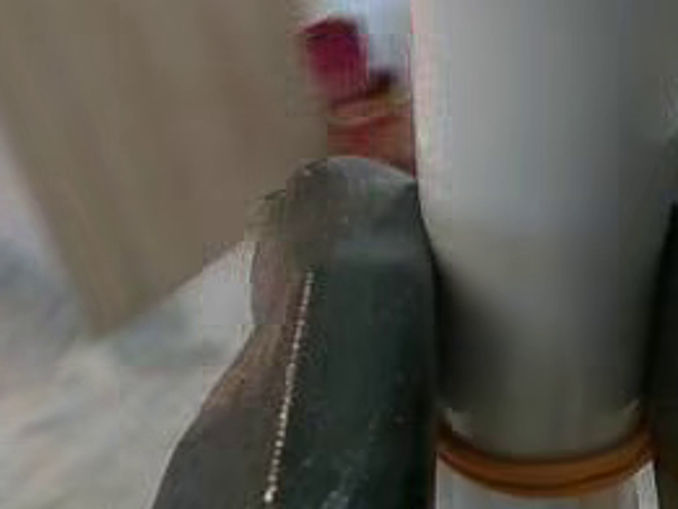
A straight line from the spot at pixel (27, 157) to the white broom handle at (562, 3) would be 115.3 centimeters long.
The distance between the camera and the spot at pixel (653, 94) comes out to 7.2 centimeters.
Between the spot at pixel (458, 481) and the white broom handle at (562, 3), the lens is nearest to the white broom handle at (562, 3).
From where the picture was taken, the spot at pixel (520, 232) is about 7.8 centimeters away.
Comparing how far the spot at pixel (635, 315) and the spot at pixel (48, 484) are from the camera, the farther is the spot at pixel (48, 484).
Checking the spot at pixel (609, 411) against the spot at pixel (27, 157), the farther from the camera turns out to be the spot at pixel (27, 157).
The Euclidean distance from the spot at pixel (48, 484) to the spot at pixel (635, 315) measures 111.6 centimeters.
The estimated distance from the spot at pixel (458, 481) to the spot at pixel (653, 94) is 4.1 centimeters.
